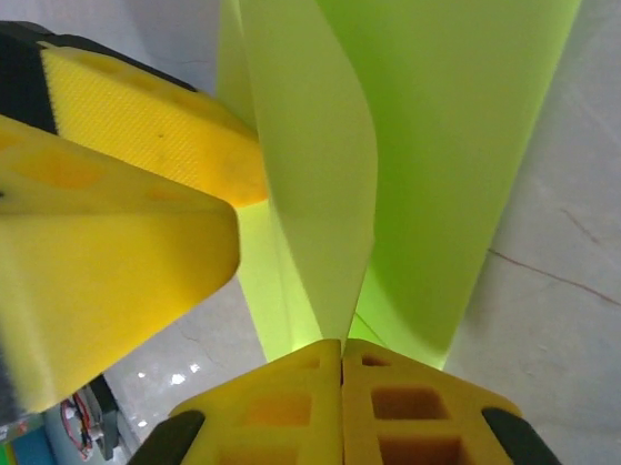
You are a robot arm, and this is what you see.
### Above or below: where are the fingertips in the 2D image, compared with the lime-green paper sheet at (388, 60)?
In the 2D image, the fingertips are below the lime-green paper sheet at (388, 60).

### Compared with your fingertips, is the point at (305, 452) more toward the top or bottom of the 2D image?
The point at (305, 452) is closer to the bottom edge than the fingertips.

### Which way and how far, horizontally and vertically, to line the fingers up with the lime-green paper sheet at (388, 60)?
Jog 9 mm to the right and 60 mm up.

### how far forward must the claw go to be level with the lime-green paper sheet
About 19 mm, forward only.

